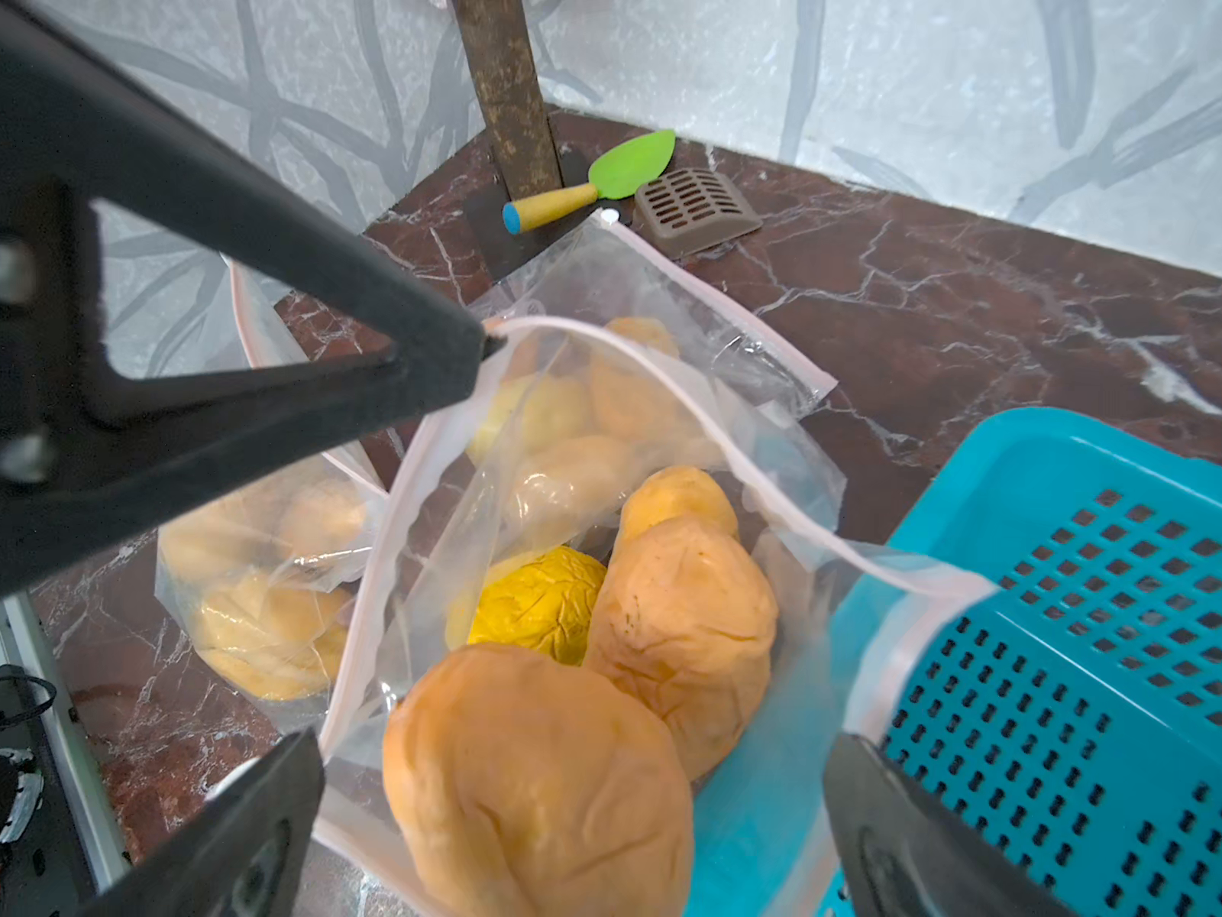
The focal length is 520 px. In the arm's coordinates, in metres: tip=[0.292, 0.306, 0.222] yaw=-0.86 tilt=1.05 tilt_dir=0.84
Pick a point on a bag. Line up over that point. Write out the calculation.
Bag: at (257, 558)
Where the gripper would land: (601, 771)
Gap right in the picture ≈ -0.180 m
Gap up in the picture ≈ 0.090 m
Picture right, in the arm's axes = (cos(yaw), sin(yaw)) = (cos(-0.86), sin(-0.86)) = (0.652, -0.758)
Picture up, in the arm's axes = (-sin(yaw), cos(yaw)) = (0.758, 0.652)
Move = gap right × picture right + gap up × picture up = -0.180 × (0.652, -0.758) + 0.090 × (0.758, 0.652) = (-0.049, 0.195) m
New position = tip + move = (0.292, 0.306) + (-0.049, 0.195) = (0.243, 0.501) m
Length of the move = √((-0.049)² + 0.195²) = 0.201 m
Lined up before moving (within 0.02 m)? 0.201 ≥ 0.02, so no
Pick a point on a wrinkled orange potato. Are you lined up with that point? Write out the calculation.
Wrinkled orange potato: at (532, 772)
Where the gripper would land: (601, 771)
Gap right in the picture ≈ -0.015 m
Gap up in the picture ≈ 0.000 m
Picture right, in the arm's axes = (cos(yaw), sin(yaw)) = (cos(-0.86), sin(-0.86)) = (0.652, -0.758)
Picture up, in the arm's axes = (-sin(yaw), cos(yaw)) = (0.758, 0.652)
Move = gap right × picture right + gap up × picture up = -0.015 × (0.652, -0.758) + 0.000 × (0.758, 0.652) = (-0.010, 0.011) m
New position = tip + move = (0.292, 0.306) + (-0.010, 0.011) = (0.282, 0.317) m
Length of the move = √((-0.010)² + 0.011²) = 0.015 m
Lined up (within 0.02 m)? 0.015 < 0.02, so yes
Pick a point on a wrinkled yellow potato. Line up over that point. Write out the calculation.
Wrinkled yellow potato: at (680, 491)
Where the gripper would land: (601, 771)
Gap right in the picture ≈ 0.026 m
Gap up in the picture ≈ 0.105 m
Picture right, in the arm's axes = (cos(yaw), sin(yaw)) = (cos(-0.86), sin(-0.86)) = (0.652, -0.758)
Picture up, in the arm's axes = (-sin(yaw), cos(yaw)) = (0.758, 0.652)
Move = gap right × picture right + gap up × picture up = 0.026 × (0.652, -0.758) + 0.105 × (0.758, 0.652) = (0.097, 0.049) m
New position = tip + move = (0.292, 0.306) + (0.097, 0.049) = (0.389, 0.355) m
Length of the move = √(0.097² + 0.049²) = 0.109 m
Lined up before moving (within 0.02 m)? 0.109 ≥ 0.02, so no
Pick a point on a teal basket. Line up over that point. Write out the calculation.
Teal basket: at (1107, 717)
Where the gripper would land: (601, 771)
Gap right in the picture ≈ 0.217 m
Gap up in the picture ≈ 0.033 m
Picture right, in the arm's axes = (cos(yaw), sin(yaw)) = (cos(-0.86), sin(-0.86)) = (0.652, -0.758)
Picture up, in the arm's axes = (-sin(yaw), cos(yaw)) = (0.758, 0.652)
Move = gap right × picture right + gap up × picture up = 0.217 × (0.652, -0.758) + 0.033 × (0.758, 0.652) = (0.166, -0.143) m
New position = tip + move = (0.292, 0.306) + (0.166, -0.143) = (0.458, 0.163) m
Length of the move = √(0.166² + (-0.143)²) = 0.219 m
Lined up before moving (within 0.02 m)? 0.219 ≥ 0.02, so no
